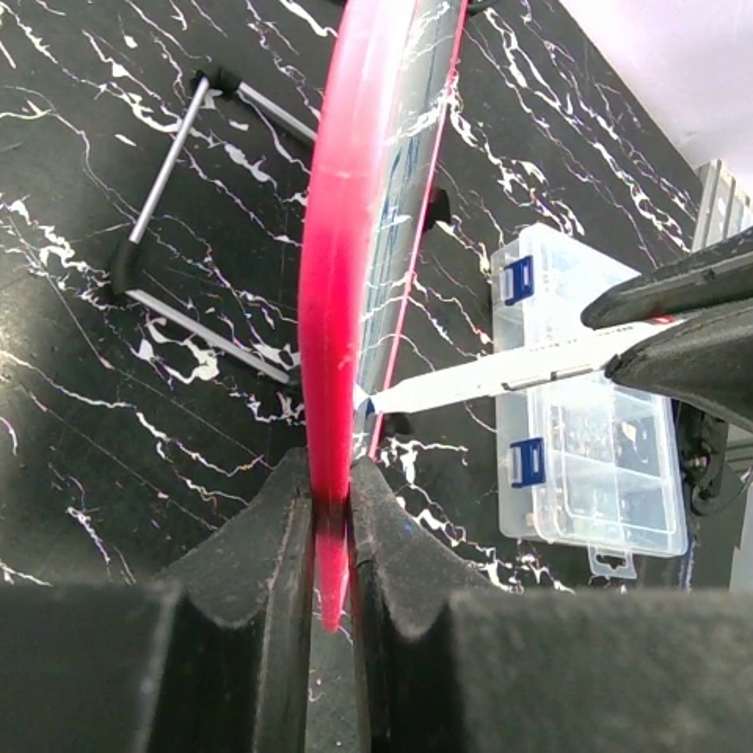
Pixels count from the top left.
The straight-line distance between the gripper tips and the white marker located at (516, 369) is 0.052 m.
